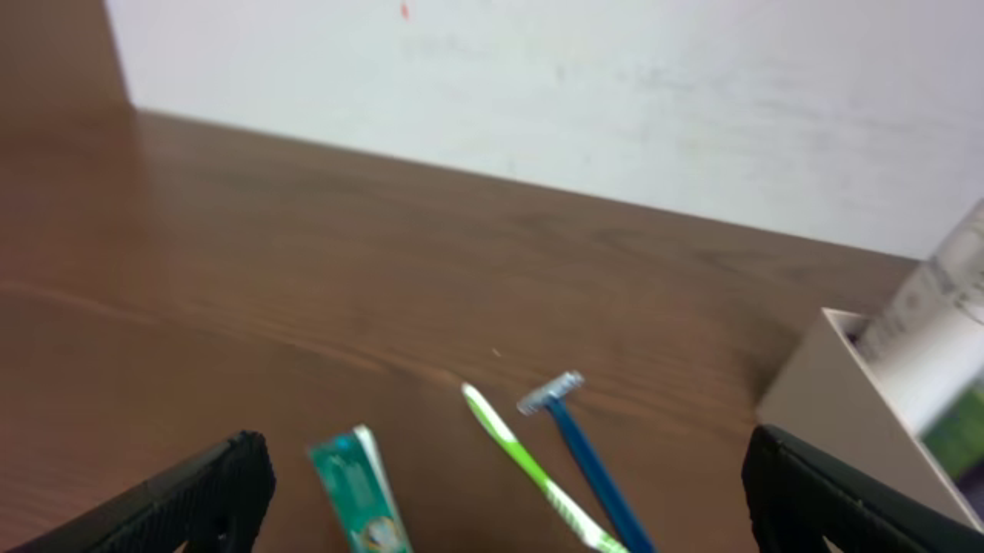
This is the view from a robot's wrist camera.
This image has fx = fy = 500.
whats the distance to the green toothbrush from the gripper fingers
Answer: 20.9 centimetres
